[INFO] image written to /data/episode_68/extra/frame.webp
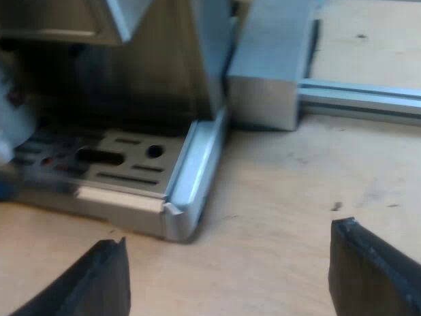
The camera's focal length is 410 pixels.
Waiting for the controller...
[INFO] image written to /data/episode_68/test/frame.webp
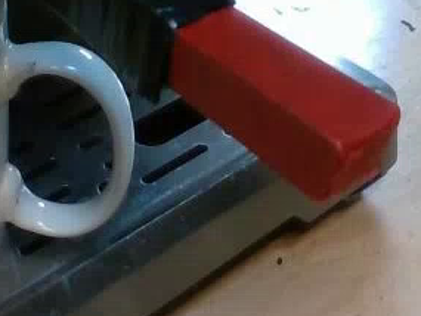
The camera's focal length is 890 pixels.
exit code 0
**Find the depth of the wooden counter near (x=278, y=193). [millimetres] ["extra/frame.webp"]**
The wooden counter near (x=278, y=193) sits about 447 mm away.

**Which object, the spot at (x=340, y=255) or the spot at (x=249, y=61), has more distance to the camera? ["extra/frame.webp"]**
The spot at (x=249, y=61) is further away.

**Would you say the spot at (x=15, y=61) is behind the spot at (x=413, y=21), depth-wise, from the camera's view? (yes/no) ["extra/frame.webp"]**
No.

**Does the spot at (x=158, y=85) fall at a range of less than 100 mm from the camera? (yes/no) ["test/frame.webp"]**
No.

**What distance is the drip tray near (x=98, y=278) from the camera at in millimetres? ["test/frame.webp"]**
Estimated at 321 mm.

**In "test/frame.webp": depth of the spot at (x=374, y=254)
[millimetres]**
Approximately 422 mm.

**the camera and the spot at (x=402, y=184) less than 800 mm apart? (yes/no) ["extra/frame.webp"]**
Yes.

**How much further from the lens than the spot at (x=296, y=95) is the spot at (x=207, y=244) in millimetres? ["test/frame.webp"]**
The spot at (x=207, y=244) is farther by 185 mm.

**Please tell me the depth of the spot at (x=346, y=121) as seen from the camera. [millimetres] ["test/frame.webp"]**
Depth: 171 mm.

